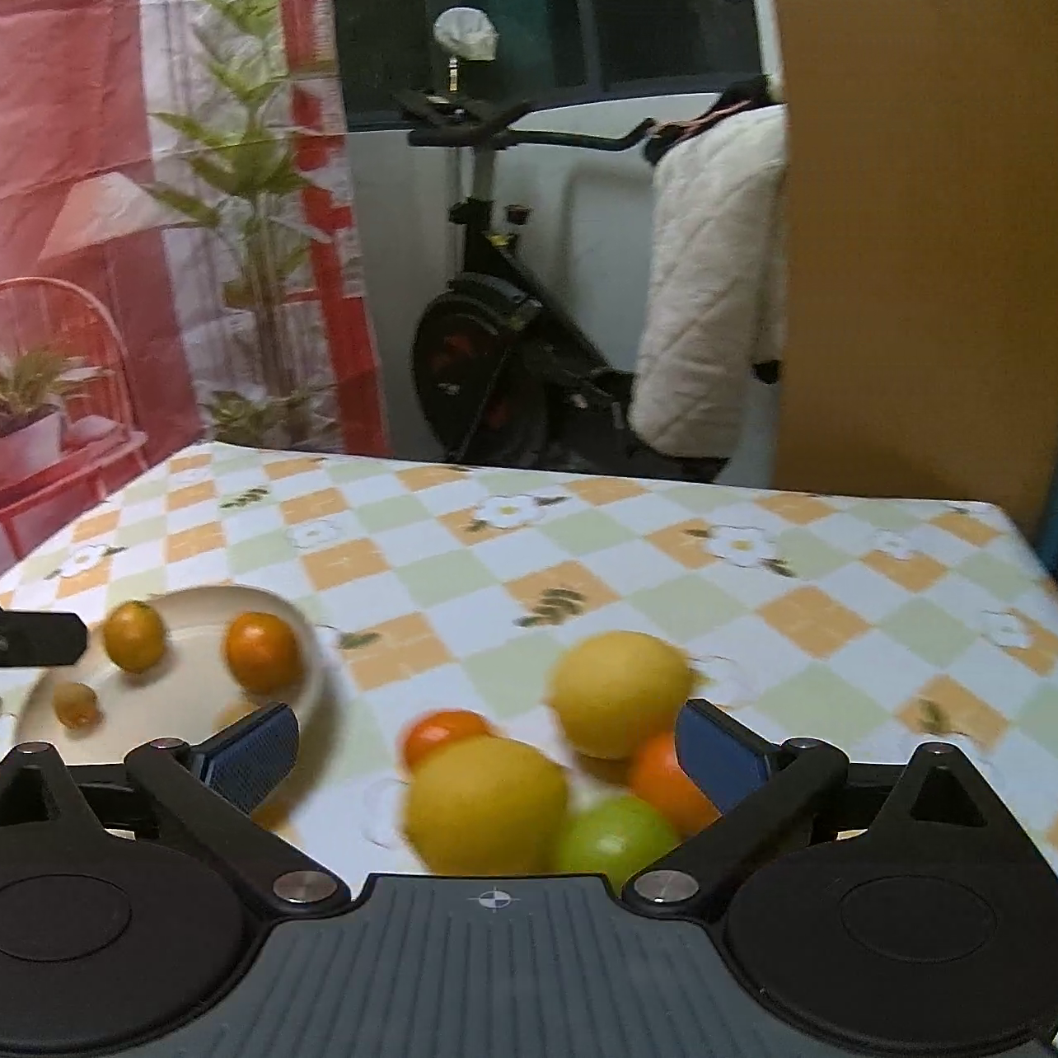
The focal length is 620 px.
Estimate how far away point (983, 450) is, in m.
0.431
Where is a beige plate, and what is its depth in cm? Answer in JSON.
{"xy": [187, 695], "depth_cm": 32.3}
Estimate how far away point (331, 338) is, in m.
1.138
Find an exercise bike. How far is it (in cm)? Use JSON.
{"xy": [512, 386], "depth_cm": 131.1}
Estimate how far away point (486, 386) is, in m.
1.347
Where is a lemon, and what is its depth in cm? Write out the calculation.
Pixel: (622, 687)
Opposite edges: (561, 727), (680, 651)
Span in pixels = √((680 - 561)² + (727 - 651)²) = 141 px
Actual span ≈ 6.0 cm
Distance from the camera = focal length × actual span / span in pixels = 620 × 6.0 / 141 = 26.4 cm
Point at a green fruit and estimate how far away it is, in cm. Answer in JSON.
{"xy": [613, 840], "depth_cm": 19.1}
